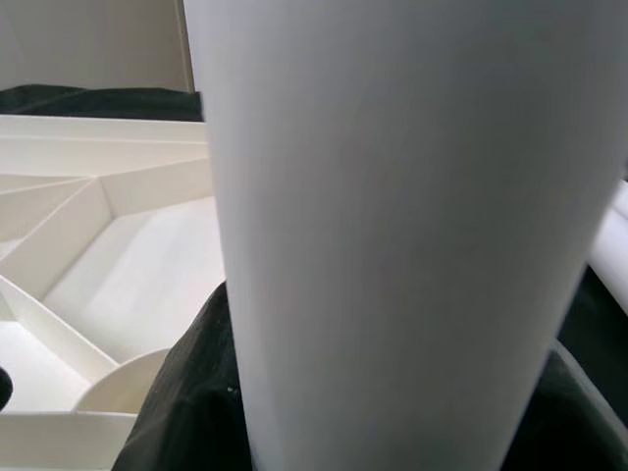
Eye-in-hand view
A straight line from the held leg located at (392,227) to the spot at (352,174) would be 0.8cm long.
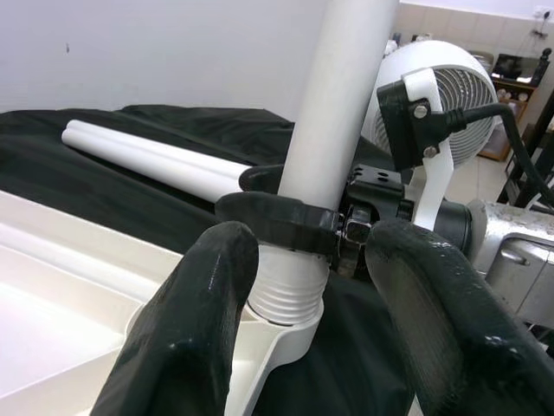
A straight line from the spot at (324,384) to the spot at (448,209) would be 14.9cm long.
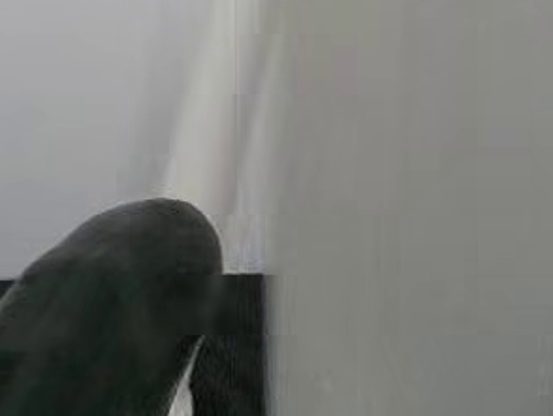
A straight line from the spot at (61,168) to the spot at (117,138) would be 3.9cm long.
